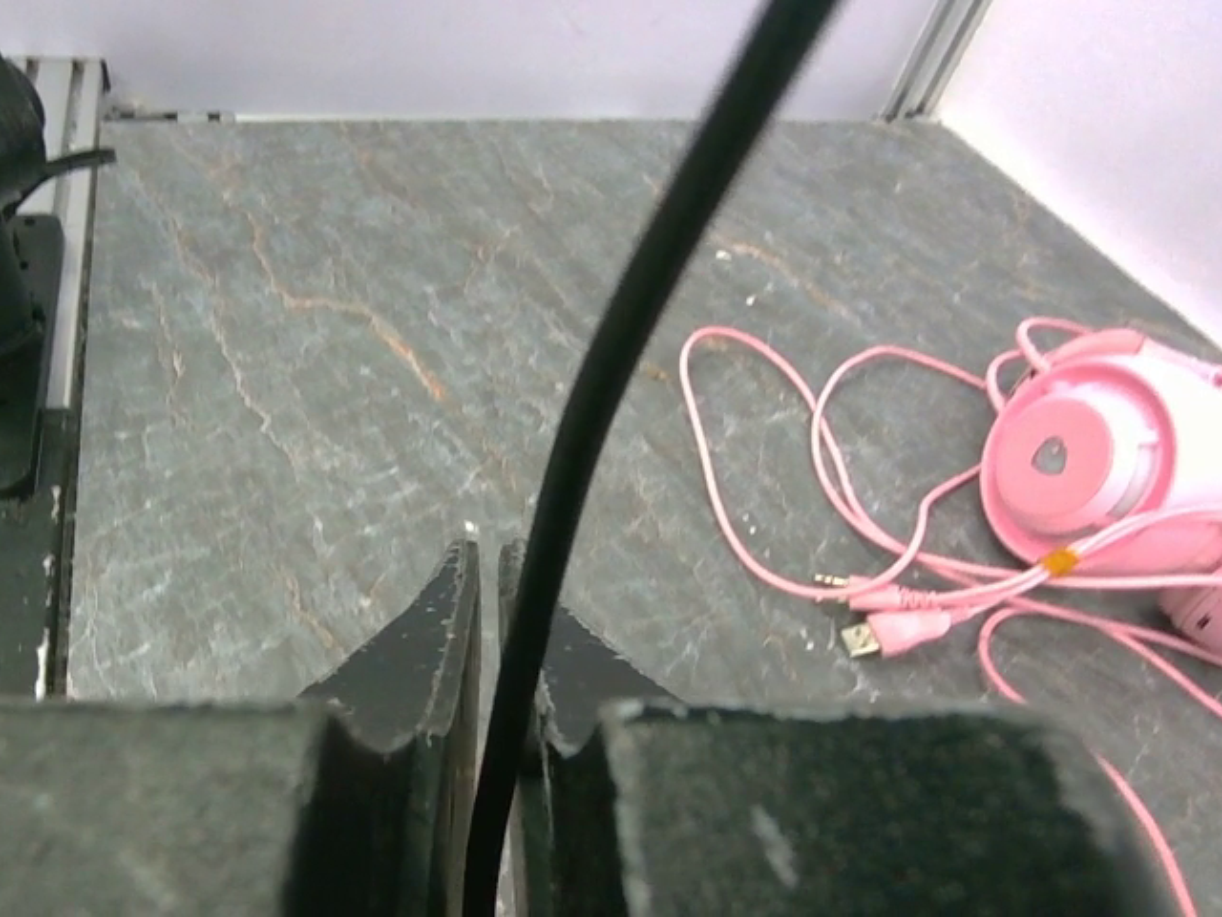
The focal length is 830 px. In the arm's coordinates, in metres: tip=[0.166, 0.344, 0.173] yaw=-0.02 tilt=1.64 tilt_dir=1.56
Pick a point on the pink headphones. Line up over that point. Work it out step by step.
Pink headphones: at (1146, 444)
Spot straight below the gripper: (413, 855)
Gap right in the picture ~ 0.277 m
Gap up in the picture ~ 0.141 m
Picture right, in the arm's axes = (cos(yaw), sin(yaw)) = (cos(-0.02), sin(-0.02)) = (1.000, -0.020)
Picture up, in the arm's axes = (-sin(yaw), cos(yaw)) = (0.020, 1.000)
Move = gap right * picture right + gap up * picture up = 0.277 * (1.000, -0.020) + 0.141 * (0.020, 1.000) = (0.280, 0.135) m
Goal = tip + move = (0.166, 0.344) + (0.280, 0.135) = (0.446, 0.479) m
Length of the move = sqrt(0.280**2 + 0.135**2) = 0.311 m
Lined up already (within 0.02 m)? 0.311 >= 0.02, so no
